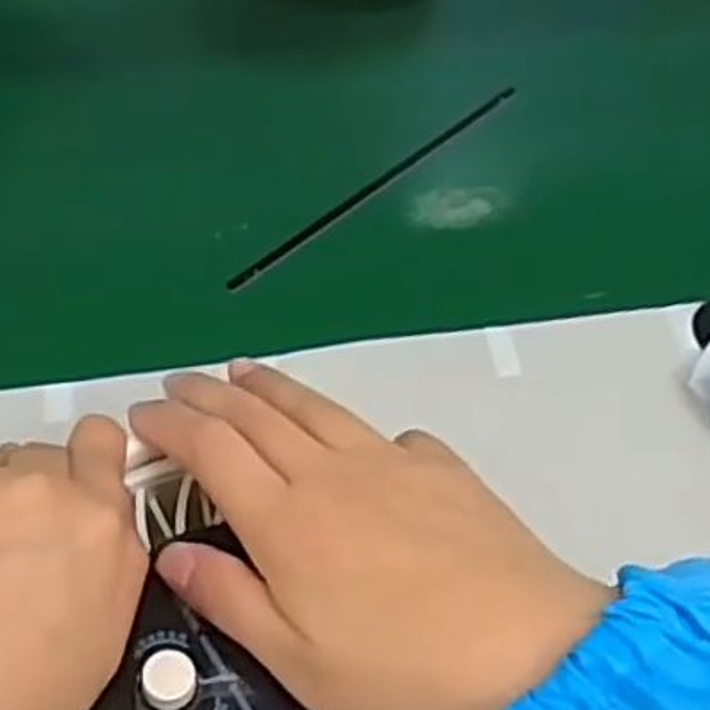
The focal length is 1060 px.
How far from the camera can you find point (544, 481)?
416 mm

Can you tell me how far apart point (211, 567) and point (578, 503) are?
18.6cm

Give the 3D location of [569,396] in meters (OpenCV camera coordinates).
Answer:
(0.083, 0.017, 0.426)

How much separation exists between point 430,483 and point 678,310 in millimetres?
212

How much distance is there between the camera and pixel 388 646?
24.4cm

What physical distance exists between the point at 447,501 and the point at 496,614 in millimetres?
35

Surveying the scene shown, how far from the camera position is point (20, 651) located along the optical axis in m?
0.22

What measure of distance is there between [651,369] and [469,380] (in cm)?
7.2

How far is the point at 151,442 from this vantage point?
0.973 feet

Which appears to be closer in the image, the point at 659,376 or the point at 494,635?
the point at 494,635

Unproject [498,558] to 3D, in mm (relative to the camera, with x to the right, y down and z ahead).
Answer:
(33, 49, 252)

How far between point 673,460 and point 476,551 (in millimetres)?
189

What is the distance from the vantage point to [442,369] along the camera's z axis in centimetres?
42.1

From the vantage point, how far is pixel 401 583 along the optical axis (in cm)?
24.8

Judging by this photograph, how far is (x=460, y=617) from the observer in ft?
0.79

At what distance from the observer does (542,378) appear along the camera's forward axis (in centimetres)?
42.7

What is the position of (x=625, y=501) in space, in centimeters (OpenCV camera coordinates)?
(10.2, 5.7, 41.2)

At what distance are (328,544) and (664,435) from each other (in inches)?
8.13

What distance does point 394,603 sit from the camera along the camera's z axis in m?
0.25
